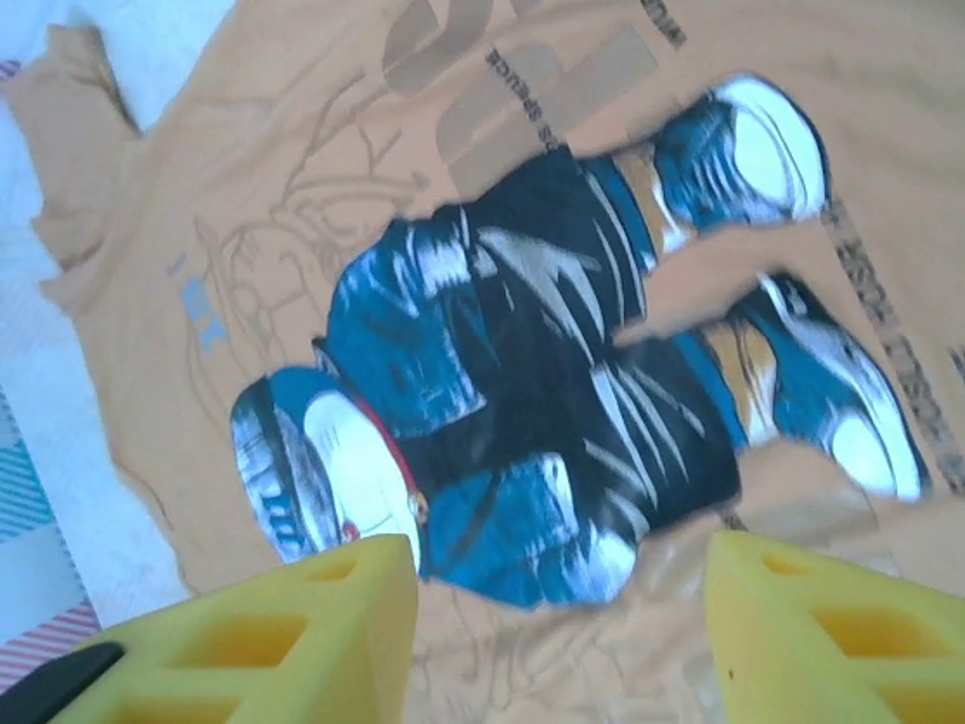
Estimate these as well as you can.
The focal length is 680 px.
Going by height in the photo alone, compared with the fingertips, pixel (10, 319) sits higher.
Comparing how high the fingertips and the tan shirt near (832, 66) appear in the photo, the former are lower.
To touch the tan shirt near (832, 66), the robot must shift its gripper 3.2 inches right, 1.9 inches up and 5.6 inches forward.
